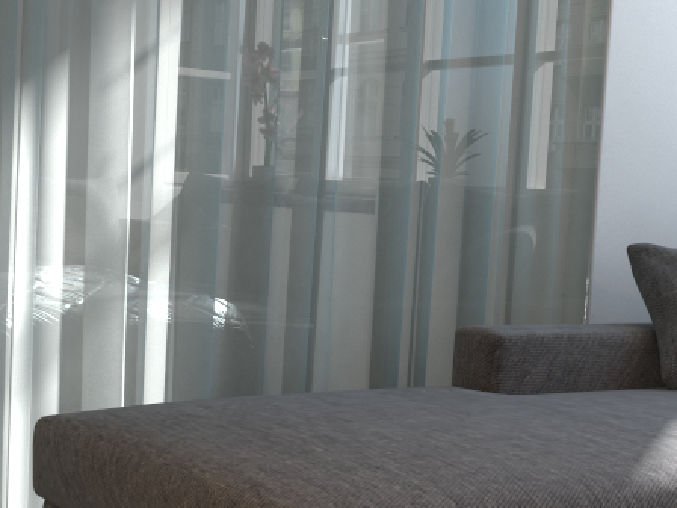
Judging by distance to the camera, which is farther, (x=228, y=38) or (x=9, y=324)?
(x=228, y=38)

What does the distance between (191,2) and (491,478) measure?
1290mm

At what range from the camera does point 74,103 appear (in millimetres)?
2620

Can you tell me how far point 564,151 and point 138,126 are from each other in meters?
1.16

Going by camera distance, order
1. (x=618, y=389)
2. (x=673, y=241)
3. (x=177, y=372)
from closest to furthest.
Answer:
(x=177, y=372)
(x=618, y=389)
(x=673, y=241)

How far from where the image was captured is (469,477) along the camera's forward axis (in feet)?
6.21

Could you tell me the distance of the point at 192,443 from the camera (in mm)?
2095

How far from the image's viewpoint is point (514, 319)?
10.8ft

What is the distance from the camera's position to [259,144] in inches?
112

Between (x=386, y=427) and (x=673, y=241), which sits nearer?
(x=386, y=427)

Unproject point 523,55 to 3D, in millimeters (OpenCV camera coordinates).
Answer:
(446, -476, 3244)

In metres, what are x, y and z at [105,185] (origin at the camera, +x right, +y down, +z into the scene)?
(-0.46, -0.13, 2.66)

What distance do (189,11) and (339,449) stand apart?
110 centimetres

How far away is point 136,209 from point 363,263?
1.87 ft

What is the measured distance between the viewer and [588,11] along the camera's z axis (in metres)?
3.35

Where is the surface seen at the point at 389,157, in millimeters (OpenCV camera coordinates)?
(115, -215, 3043)

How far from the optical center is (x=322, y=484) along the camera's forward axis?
1.84 metres

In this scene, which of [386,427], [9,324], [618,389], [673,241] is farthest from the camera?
[673,241]

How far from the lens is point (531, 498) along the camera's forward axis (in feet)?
6.05

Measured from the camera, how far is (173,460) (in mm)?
2030

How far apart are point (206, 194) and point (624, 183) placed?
122 cm

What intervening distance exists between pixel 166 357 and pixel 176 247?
0.75 feet
